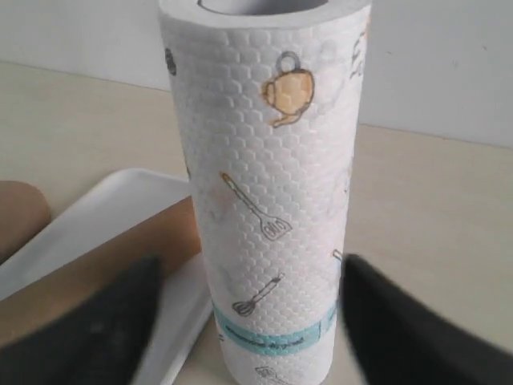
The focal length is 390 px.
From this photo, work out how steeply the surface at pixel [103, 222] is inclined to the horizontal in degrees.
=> 4 deg
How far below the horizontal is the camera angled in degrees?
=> 38 deg
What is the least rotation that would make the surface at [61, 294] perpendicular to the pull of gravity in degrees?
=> 32 deg
